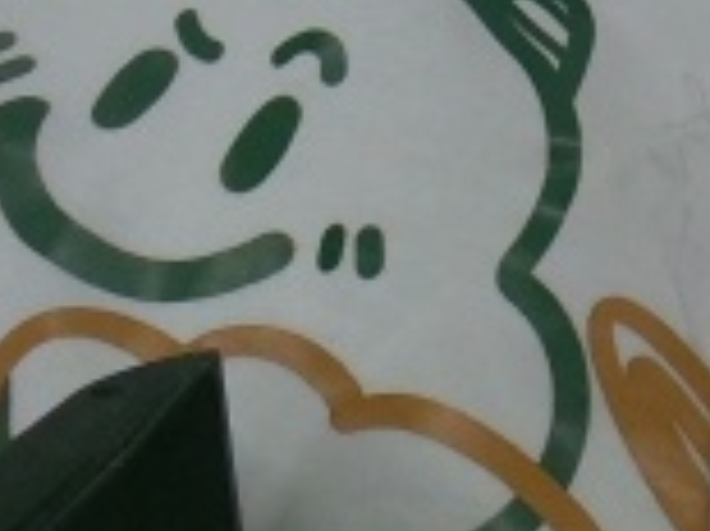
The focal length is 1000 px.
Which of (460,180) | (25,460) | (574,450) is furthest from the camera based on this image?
(460,180)

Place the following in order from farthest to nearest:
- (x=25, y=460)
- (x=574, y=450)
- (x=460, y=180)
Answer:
1. (x=460, y=180)
2. (x=574, y=450)
3. (x=25, y=460)

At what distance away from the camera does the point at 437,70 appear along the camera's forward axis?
0.436 feet

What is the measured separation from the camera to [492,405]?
10.7cm

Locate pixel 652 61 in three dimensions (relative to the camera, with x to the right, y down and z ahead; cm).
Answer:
(3.9, -2.7, 12.6)

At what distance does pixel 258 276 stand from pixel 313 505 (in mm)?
29

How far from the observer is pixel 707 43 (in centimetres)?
12.6

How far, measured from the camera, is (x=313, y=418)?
11.0cm

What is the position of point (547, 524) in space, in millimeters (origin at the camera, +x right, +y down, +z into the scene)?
(19, 26, 98)

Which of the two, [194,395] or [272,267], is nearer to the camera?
[194,395]

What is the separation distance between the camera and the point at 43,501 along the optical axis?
70 millimetres

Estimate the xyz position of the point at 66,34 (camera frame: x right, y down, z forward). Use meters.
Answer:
(-0.037, -0.031, 0.148)

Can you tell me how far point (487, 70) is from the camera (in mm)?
131

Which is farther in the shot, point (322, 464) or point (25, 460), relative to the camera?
point (322, 464)

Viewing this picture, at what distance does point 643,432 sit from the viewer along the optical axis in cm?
10.1

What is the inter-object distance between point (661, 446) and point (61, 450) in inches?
2.27

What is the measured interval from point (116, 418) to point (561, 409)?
4.6 cm

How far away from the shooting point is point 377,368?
0.112 metres

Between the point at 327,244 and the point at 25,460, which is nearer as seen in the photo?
the point at 25,460

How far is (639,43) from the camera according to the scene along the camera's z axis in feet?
0.421

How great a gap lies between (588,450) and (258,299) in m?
0.042

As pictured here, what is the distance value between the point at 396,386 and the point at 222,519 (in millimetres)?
27
